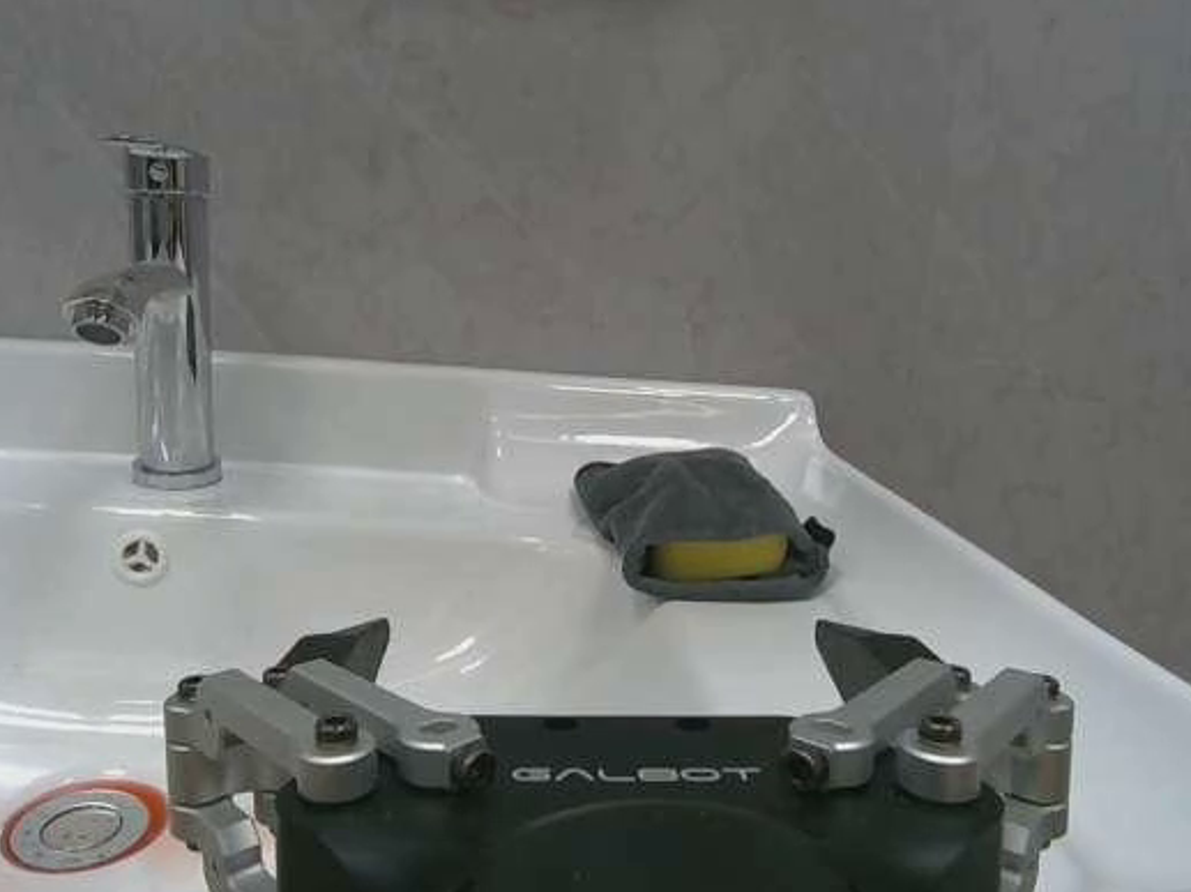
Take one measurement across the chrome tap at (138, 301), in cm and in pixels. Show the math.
Physical span: about 19.5 cm
Edge pixels: (132, 138), (145, 484)
Span in the image = sqrt((145 - 132)^2 + (484 - 138)^2) = 346 px
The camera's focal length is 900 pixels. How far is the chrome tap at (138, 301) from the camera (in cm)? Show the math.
Distance from the camera = focal length * physical span / span in the image = 900 * 19.5 / 346 = 50.7 cm
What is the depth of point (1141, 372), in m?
0.660
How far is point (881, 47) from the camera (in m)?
0.592
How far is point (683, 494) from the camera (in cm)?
45.7
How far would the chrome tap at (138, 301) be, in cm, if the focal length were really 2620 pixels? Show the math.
Distance from the camera = focal length * physical span / span in the image = 2620 * 19.5 / 346 = 147.7 cm
